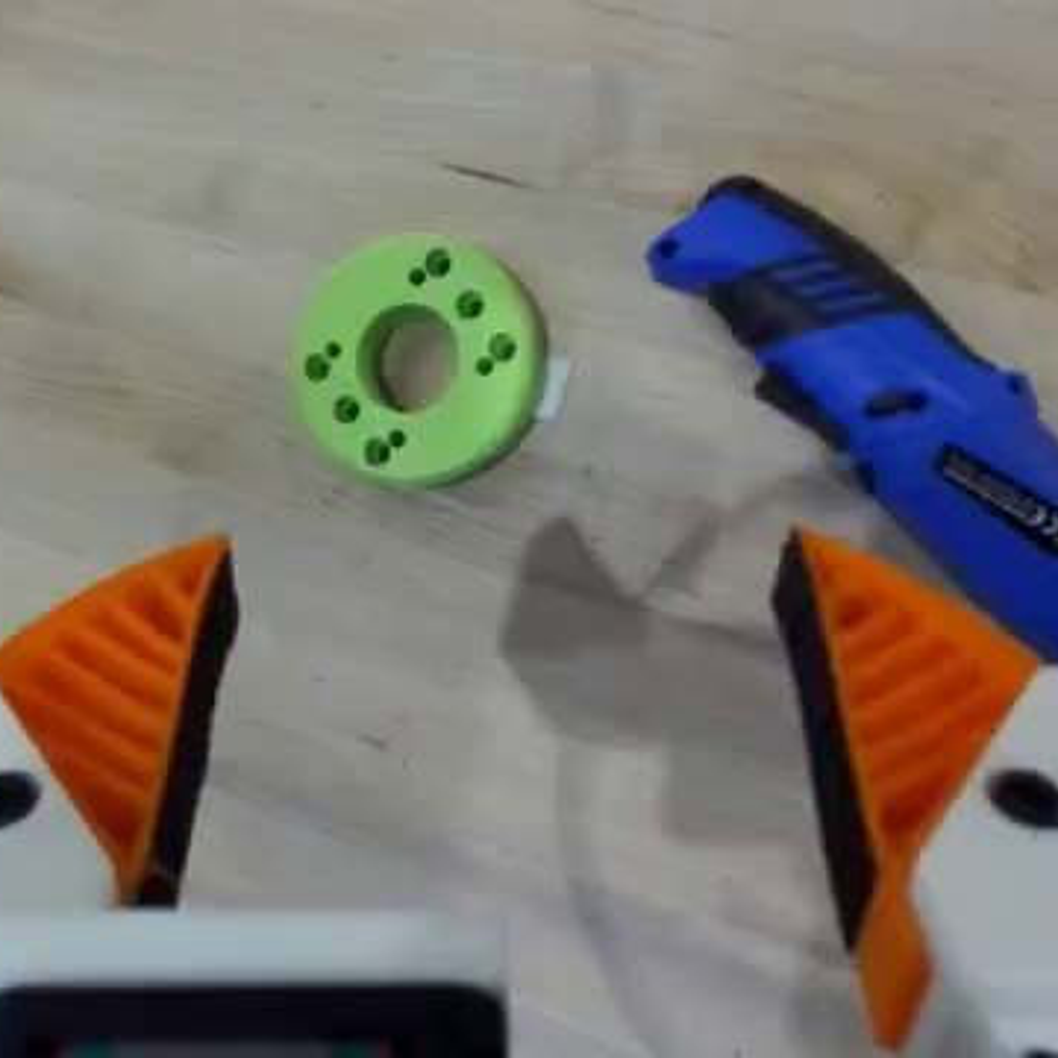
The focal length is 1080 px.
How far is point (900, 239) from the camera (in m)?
0.35
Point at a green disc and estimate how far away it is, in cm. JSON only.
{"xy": [409, 274], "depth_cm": 37.7}
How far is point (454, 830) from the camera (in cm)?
39.1
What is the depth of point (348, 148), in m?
0.41
